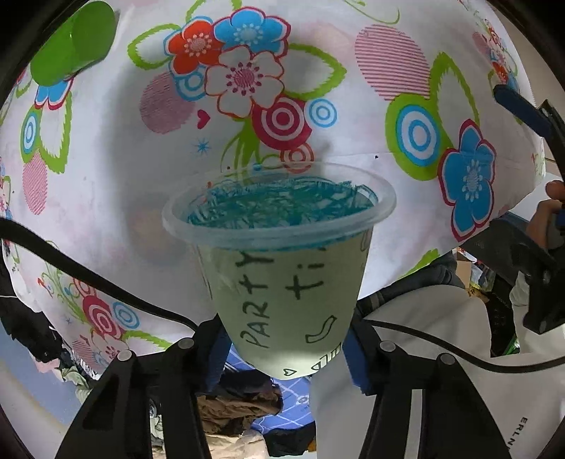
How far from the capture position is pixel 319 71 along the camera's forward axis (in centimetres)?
8.5

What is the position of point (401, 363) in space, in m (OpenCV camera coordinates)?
(0.043, 0.043, 0.063)

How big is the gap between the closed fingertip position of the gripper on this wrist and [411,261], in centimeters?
9.5

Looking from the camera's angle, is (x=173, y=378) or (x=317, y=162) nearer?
(x=173, y=378)

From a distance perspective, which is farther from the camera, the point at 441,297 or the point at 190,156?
the point at 441,297

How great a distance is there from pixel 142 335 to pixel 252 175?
16.0 cm

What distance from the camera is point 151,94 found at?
0.263 ft

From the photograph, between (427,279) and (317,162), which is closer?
(317,162)

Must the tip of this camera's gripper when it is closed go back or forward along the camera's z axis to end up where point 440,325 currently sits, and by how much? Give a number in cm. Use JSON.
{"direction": "forward", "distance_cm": 7.5}

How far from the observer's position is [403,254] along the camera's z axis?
0.134 meters

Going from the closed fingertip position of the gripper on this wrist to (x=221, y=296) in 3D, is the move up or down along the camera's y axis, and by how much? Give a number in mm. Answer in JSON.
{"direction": "up", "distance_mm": 18}

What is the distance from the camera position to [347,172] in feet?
0.351

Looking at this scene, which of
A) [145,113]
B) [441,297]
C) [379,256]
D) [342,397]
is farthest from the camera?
[441,297]

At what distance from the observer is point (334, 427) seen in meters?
0.198

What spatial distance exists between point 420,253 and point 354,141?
0.302 feet

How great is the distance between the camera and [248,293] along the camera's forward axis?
0.205 ft

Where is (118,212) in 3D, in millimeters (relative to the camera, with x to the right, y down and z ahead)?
(-104, -21, 105)

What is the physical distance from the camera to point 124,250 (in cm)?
11.5

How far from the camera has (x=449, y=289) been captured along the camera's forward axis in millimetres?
259

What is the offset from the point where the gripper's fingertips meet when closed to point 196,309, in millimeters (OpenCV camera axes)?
(-61, 9, 7)

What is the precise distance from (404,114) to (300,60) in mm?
67

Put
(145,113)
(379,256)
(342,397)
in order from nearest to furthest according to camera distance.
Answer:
(145,113)
(379,256)
(342,397)

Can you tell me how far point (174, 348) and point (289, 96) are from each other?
0.418ft

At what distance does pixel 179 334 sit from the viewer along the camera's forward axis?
0.477 feet

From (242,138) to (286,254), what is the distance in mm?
74

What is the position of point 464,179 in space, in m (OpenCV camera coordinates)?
(0.134, -0.050, 0.114)

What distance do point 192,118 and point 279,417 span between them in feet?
3.845
